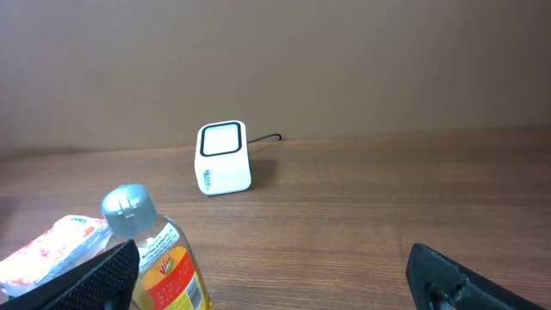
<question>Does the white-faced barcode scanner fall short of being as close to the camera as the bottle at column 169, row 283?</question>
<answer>yes</answer>
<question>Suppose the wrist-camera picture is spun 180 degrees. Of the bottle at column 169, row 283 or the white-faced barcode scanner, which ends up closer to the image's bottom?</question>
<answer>the white-faced barcode scanner</answer>
